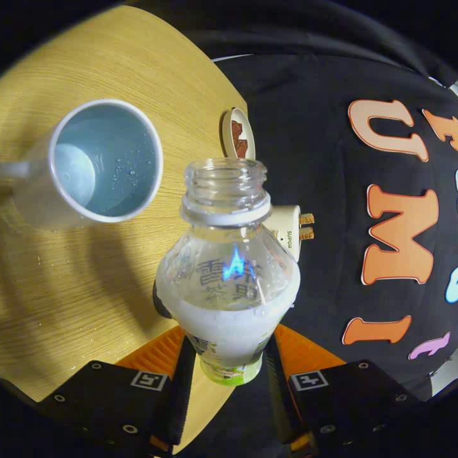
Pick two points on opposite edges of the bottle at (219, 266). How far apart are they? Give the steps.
True span ≈ 5.8 cm
Endpoints: (167, 252), (298, 289)
Span in the image = √((298 - 167)² + (289 - 252)²) = 136 px
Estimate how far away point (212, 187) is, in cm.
6.8
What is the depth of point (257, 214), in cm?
7.3
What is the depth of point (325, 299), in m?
0.633
